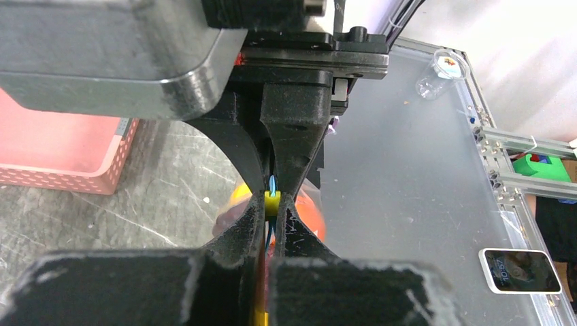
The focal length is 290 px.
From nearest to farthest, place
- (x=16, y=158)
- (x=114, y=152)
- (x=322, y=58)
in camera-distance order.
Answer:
(x=322, y=58)
(x=114, y=152)
(x=16, y=158)

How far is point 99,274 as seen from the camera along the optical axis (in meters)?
0.032

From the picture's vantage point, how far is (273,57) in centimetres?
9.6

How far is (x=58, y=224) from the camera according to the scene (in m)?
0.398

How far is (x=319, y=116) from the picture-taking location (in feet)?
0.300

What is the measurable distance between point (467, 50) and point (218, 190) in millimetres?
991

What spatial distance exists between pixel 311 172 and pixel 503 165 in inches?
18.31

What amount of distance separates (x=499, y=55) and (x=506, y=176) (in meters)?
0.630

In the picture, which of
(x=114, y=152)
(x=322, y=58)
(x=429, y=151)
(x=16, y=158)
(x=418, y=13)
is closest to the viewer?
(x=322, y=58)

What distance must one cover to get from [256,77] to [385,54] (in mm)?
43

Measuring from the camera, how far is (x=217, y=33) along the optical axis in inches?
2.00

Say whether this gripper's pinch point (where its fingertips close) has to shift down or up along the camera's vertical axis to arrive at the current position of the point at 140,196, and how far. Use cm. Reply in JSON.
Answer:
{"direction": "down", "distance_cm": 3.1}

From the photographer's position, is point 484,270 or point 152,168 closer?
point 152,168

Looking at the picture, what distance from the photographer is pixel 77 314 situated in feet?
0.098

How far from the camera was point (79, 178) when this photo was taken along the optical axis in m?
0.367

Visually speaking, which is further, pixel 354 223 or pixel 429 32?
pixel 429 32

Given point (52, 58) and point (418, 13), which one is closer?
point (52, 58)

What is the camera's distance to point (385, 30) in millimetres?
714

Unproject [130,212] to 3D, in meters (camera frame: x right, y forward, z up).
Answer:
(-0.230, 0.428, -0.070)

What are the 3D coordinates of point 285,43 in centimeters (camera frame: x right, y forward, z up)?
(-0.1, 9.5, 3.9)

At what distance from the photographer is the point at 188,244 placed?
16.76 inches

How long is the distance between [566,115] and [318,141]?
1766 millimetres

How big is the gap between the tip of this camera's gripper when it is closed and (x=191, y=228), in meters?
0.328

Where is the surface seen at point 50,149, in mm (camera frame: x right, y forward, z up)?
(-360, 439, 23)

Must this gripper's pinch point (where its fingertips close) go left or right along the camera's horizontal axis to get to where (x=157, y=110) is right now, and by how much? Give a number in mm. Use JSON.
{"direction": "left", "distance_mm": 18}

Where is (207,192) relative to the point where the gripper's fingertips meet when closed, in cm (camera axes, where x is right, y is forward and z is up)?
(-12.2, 32.1, -2.7)

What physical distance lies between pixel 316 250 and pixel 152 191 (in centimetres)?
42.8
